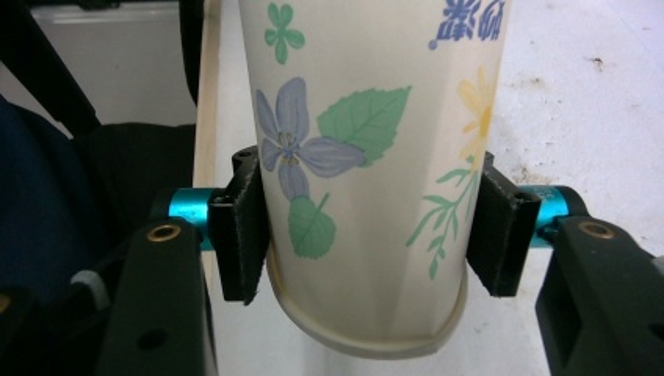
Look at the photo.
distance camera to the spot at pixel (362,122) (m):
0.066
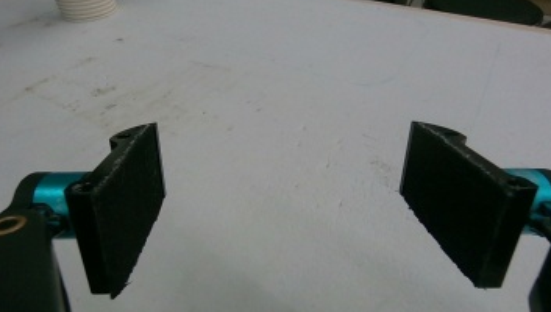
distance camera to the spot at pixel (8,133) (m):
0.255
